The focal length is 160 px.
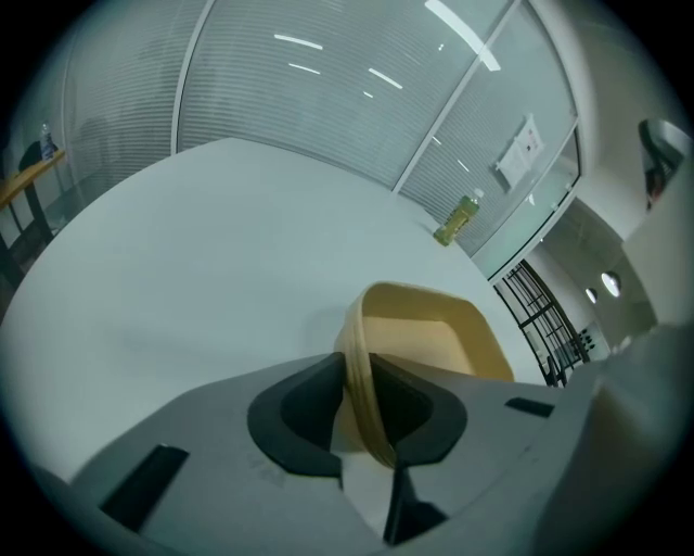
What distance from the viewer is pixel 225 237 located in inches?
6.09

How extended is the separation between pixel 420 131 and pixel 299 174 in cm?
63.4

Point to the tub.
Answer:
(428,341)

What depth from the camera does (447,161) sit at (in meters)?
0.693

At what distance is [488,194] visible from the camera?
2.842 ft

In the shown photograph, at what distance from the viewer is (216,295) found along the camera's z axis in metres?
0.113

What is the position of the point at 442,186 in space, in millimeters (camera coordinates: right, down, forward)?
(537, -525, 803)

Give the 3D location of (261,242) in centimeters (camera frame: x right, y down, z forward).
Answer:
(-10.2, -3.9, 17.4)

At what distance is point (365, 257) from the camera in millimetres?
243

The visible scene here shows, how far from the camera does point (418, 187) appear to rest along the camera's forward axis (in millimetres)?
796

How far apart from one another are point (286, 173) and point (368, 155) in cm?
47.5

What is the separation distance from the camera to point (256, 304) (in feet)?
0.413

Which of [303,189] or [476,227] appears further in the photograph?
[476,227]

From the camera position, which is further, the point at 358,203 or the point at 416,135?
the point at 416,135

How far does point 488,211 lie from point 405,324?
1395mm

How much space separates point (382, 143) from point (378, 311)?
786 millimetres

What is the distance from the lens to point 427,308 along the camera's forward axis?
0.152m

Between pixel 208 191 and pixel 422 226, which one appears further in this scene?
pixel 422 226
